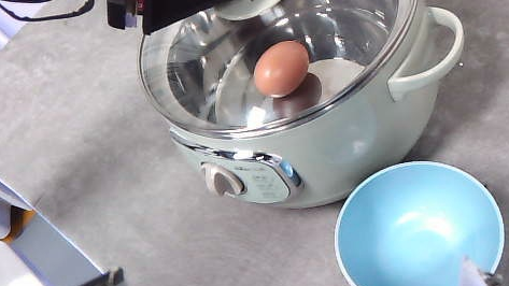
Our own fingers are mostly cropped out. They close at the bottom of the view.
The displacement from the fingertips to the lid in the end-effector frame is 4.6 cm to the right, 4.5 cm up and 38.6 cm forward.
The side offset from the fingertips to the brownish egg works out to 1.4 cm to the left.
The depth of the brownish egg is 43.2 cm.
In the tool frame, the up-or-down offset from the tool line to the brownish egg is 1.4 cm up.
